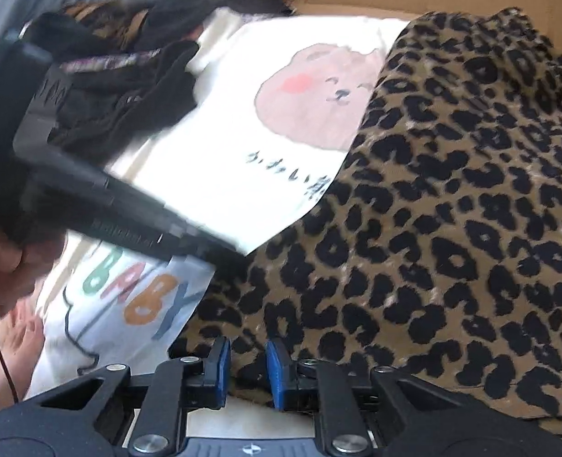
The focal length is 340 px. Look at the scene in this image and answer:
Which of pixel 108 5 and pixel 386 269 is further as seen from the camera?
pixel 108 5

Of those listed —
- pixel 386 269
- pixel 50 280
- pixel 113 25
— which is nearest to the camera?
pixel 386 269

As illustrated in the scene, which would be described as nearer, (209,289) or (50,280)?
(209,289)

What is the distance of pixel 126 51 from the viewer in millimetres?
481

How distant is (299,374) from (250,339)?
101mm

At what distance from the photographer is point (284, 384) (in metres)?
0.086

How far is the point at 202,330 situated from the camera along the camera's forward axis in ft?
0.635

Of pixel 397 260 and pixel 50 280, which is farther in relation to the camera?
pixel 50 280

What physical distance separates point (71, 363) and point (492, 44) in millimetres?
472

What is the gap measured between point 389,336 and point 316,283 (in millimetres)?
54

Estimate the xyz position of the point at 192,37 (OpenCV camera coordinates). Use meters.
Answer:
(-0.145, -0.335, 0.505)

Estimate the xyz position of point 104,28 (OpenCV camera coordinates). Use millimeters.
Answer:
(-308, -378, 478)

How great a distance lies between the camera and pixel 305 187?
0.898 ft

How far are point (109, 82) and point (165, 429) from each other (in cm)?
50.8

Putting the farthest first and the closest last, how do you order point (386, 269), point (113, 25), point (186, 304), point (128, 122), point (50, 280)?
point (113, 25) > point (128, 122) > point (50, 280) > point (186, 304) > point (386, 269)

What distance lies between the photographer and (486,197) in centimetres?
19.2

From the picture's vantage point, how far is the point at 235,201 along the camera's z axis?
0.290 meters

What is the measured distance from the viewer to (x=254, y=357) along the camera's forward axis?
0.182 metres

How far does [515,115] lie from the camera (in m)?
0.228

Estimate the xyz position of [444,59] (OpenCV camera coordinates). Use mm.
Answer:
(151, -159, 258)

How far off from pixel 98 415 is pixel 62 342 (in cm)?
25.8

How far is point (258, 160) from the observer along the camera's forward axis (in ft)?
1.029

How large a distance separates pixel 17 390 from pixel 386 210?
0.363 meters
